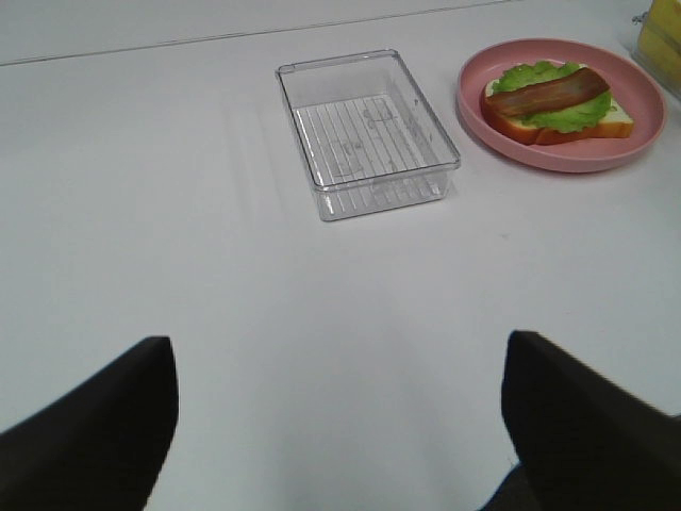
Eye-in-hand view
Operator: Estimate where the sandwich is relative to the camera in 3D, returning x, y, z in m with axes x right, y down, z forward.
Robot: (0.210, -0.130, 0.537)
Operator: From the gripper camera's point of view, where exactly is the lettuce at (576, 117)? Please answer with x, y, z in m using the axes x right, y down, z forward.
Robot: (0.237, -0.114, 0.529)
